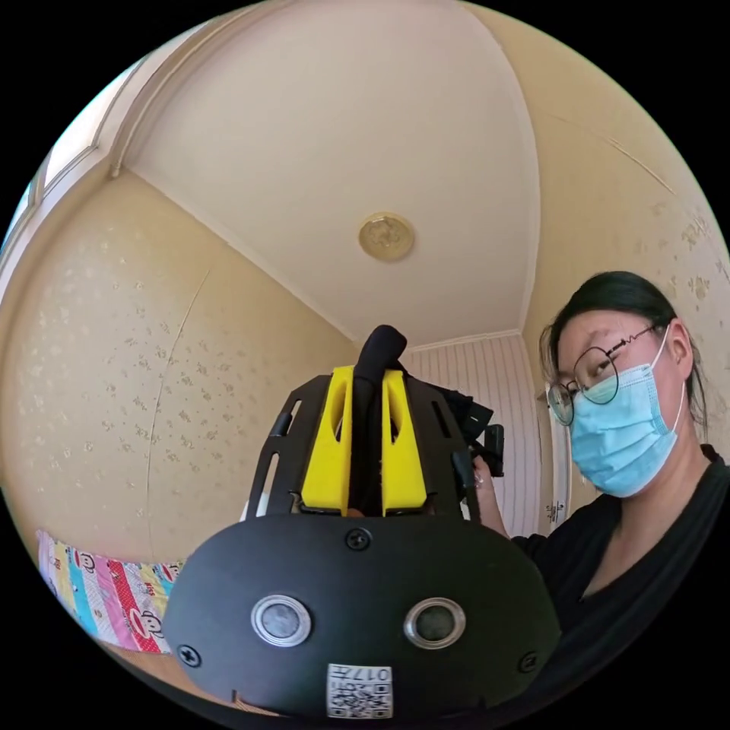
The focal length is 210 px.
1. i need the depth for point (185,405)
1.34 m.
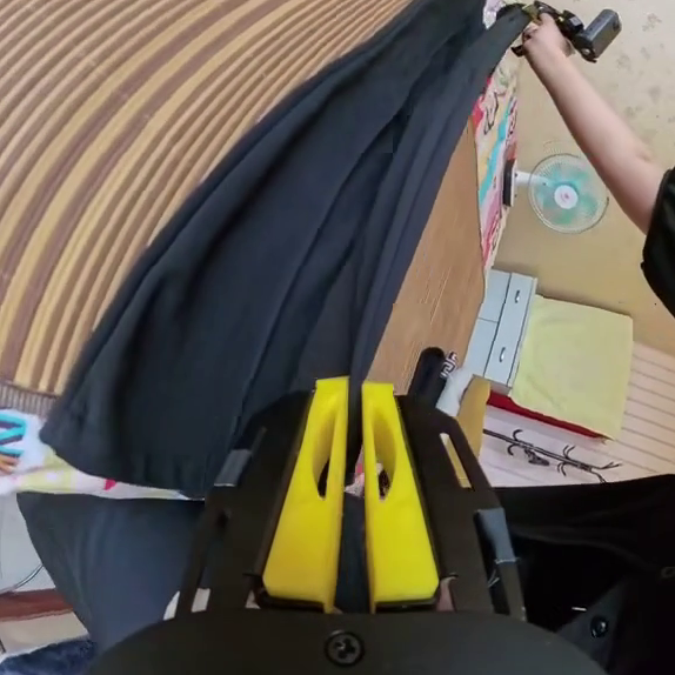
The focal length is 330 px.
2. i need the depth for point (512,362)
2.51 m.
